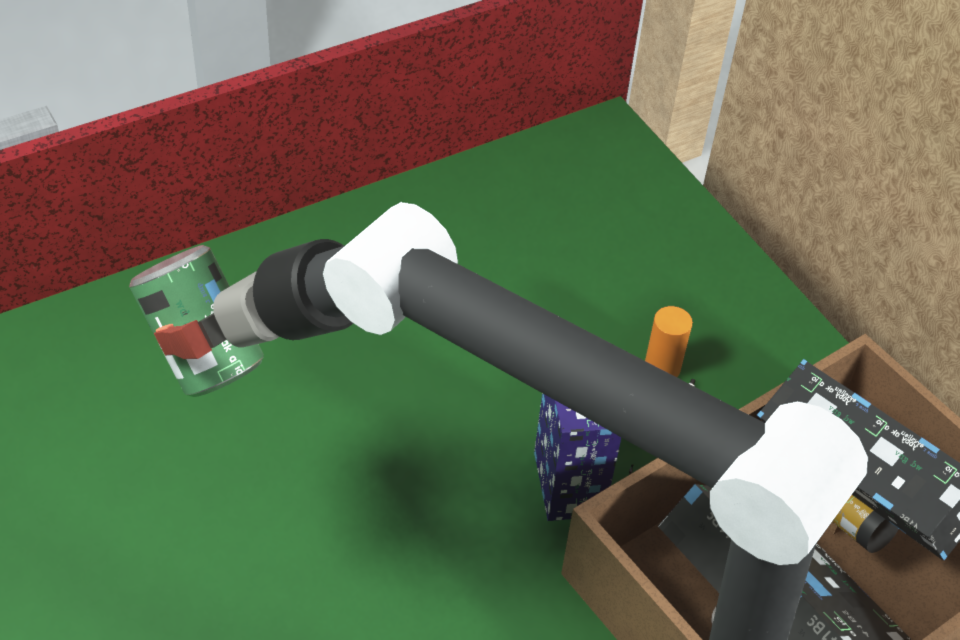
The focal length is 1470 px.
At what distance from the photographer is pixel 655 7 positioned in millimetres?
2621

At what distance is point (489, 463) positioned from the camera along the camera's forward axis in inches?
62.34

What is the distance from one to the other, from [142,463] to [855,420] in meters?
0.739

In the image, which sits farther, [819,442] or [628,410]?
[628,410]

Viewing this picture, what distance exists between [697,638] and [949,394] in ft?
2.496

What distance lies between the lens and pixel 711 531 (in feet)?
4.475

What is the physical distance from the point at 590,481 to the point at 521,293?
0.327 m

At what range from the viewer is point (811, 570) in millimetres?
1394

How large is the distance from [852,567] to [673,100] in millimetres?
1333

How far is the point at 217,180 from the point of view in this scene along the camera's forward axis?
1713 millimetres

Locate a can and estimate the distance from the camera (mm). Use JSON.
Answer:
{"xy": [187, 301], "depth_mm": 1197}

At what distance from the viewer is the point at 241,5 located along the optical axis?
2.625 metres

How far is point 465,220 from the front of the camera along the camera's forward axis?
1820 millimetres

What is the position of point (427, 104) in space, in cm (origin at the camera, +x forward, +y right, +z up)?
(180.5, -6.5, 26.5)

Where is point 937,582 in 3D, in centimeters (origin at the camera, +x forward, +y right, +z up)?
(151.2, 47.2, -27.1)

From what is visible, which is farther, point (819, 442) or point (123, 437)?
point (123, 437)

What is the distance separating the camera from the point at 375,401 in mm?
1630

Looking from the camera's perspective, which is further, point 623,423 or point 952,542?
point 952,542
